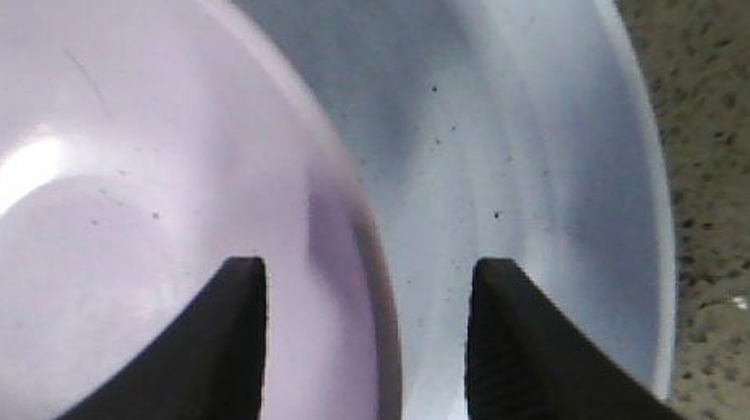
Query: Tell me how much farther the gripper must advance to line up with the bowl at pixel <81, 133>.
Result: Something like 2 in.
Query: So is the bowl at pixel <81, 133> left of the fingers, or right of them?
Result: The answer is left.
